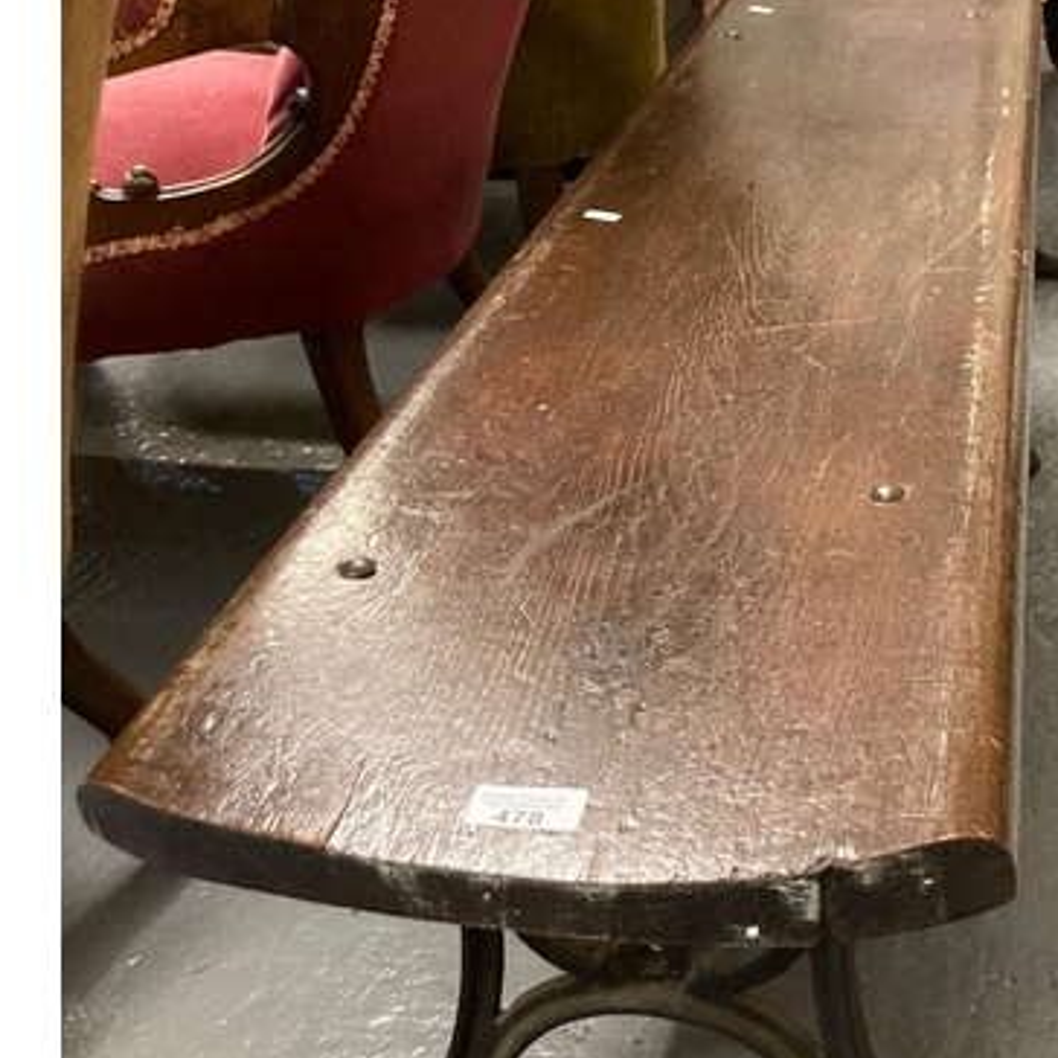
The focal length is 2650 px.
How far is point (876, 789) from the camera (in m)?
1.074
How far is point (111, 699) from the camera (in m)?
1.672
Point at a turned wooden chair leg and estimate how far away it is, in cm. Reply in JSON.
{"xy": [344, 382], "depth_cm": 192.2}
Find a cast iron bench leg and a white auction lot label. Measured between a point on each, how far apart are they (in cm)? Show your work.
Cast iron bench leg: pixel (699, 989), depth: about 131.0 cm
White auction lot label: pixel (527, 806), depth: about 108.2 cm
Offset in the image plane: about 12.6 cm
Depth offset = 131.0 - 108.2 = 22.8 cm
Distance = sqrt(offset in the image plane^2 + depth offset^2) = sqrt(12.6^2 + 22.8^2) = 26.0 cm
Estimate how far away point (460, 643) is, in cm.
117.2
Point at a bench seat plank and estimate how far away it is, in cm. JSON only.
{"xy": [675, 533], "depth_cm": 123.5}
